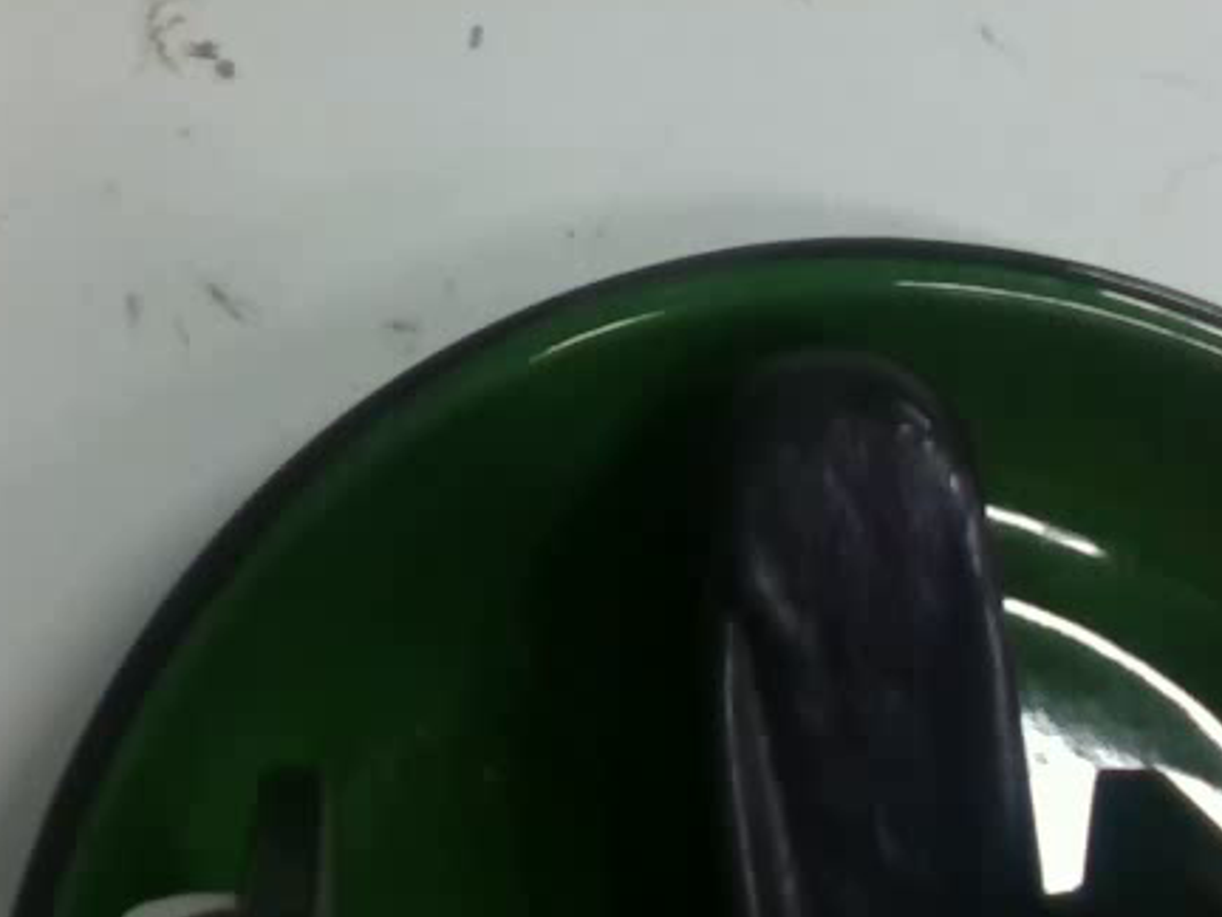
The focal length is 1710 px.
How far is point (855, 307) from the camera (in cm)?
23.1
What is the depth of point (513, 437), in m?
0.227
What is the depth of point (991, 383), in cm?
23.7
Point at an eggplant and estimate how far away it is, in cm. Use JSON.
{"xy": [869, 737], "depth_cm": 19.4}
